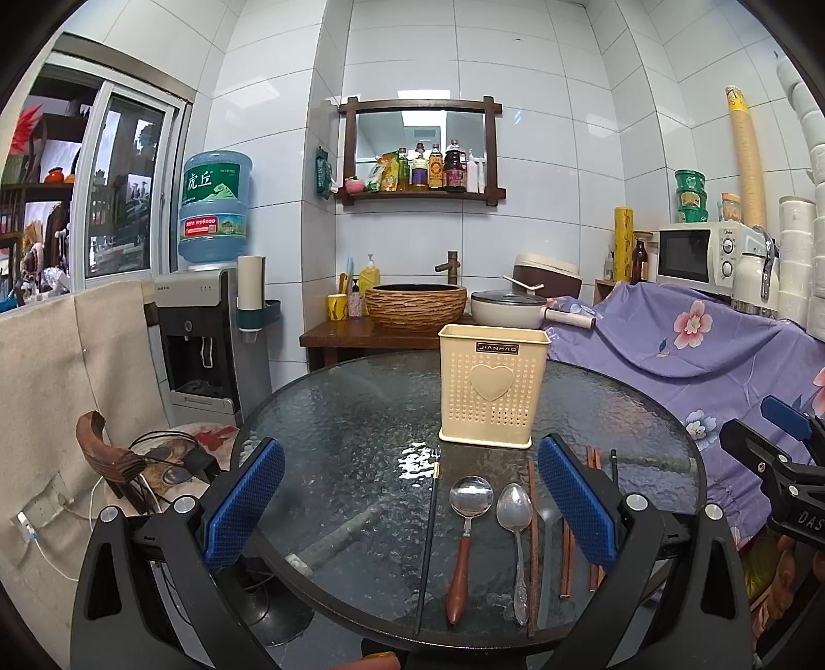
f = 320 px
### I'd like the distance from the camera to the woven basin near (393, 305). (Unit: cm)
106.1

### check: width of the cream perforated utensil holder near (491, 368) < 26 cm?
Yes

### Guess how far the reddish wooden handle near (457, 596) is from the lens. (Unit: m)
0.190

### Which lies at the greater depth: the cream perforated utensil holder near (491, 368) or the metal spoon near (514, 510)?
cream perforated utensil holder

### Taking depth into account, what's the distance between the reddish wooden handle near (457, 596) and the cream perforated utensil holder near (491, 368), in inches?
10.7

